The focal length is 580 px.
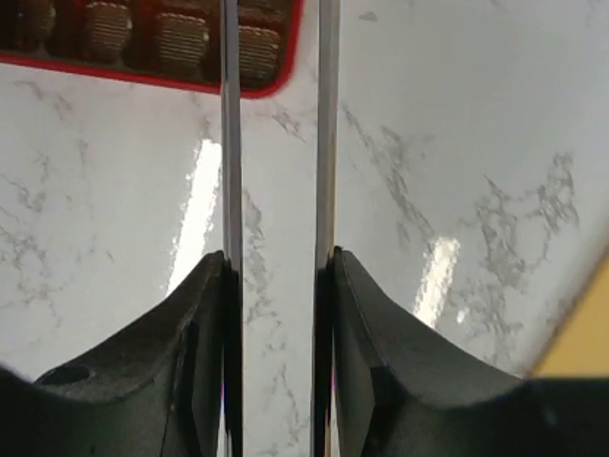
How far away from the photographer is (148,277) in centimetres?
37.8

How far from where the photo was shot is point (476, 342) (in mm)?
388

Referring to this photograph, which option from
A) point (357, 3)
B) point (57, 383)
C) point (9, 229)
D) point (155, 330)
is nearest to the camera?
point (57, 383)

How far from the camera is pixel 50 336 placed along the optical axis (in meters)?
0.39

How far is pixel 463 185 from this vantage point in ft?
1.20

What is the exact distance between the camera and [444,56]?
0.35 meters

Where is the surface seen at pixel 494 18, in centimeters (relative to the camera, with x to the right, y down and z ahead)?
(11.5, -12.7, 34.3)

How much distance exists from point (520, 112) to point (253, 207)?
0.18 meters

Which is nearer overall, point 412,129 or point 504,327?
point 412,129

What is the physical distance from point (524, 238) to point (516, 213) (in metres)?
0.02

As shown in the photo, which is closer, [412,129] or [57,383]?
[57,383]

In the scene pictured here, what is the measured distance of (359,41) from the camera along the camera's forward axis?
345mm

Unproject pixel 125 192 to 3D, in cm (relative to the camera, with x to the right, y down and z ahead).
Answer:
(-11.6, -2.3, 36.5)

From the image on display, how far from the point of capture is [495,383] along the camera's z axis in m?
0.07

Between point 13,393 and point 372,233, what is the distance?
0.34 metres

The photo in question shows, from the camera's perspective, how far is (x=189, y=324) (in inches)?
3.78

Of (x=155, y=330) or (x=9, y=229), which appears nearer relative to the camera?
(x=155, y=330)

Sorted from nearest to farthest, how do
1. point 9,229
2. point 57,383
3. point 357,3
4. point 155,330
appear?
point 57,383 < point 155,330 < point 357,3 < point 9,229

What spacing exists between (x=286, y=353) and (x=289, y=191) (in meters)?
0.11

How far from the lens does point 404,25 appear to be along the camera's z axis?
343 millimetres

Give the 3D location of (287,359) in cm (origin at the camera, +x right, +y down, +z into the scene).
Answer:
(-1.2, 8.7, 39.0)

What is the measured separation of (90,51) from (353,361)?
0.29 metres

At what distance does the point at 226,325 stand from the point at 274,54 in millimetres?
243
